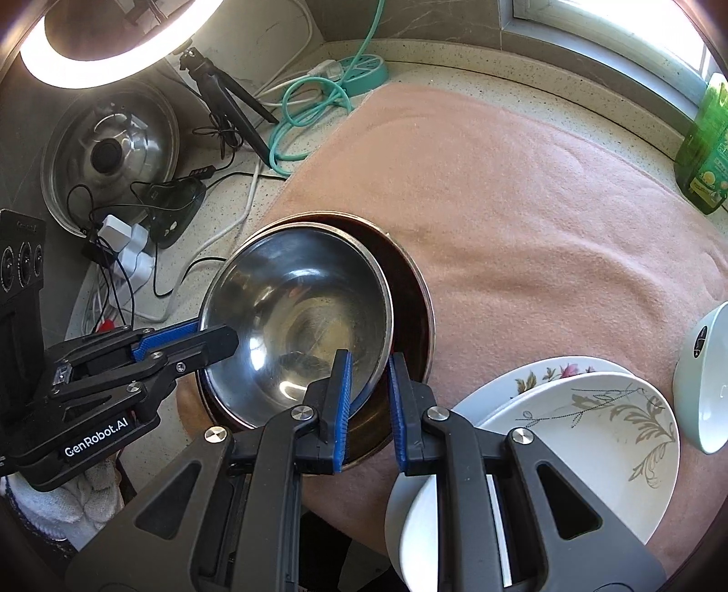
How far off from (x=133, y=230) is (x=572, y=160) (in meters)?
0.58

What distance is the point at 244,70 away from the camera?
32.7 centimetres

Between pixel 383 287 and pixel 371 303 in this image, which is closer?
pixel 383 287

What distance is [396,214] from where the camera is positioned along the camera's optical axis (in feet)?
0.72

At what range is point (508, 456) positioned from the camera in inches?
2.43

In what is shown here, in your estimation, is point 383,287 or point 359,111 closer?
point 383,287

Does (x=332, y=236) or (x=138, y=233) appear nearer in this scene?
(x=332, y=236)

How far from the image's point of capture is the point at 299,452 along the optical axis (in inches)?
2.60

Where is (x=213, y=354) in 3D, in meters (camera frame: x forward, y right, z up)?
(0.128, -0.079, -0.034)

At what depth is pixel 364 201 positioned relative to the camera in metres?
0.23

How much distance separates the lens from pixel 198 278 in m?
0.31

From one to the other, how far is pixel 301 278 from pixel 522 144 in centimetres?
23.5

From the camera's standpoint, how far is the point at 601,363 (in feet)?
0.39

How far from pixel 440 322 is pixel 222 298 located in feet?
0.46

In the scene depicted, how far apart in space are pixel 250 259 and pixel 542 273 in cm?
19.3

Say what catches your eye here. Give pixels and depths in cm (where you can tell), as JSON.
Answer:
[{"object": "larger steel bowl", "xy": [409, 291], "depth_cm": 12.3}, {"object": "white bowl", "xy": [705, 378]}, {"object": "pot lid", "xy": [108, 150]}]

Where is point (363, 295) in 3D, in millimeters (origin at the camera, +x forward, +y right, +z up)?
(146, -1, -3)

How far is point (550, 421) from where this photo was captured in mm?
116
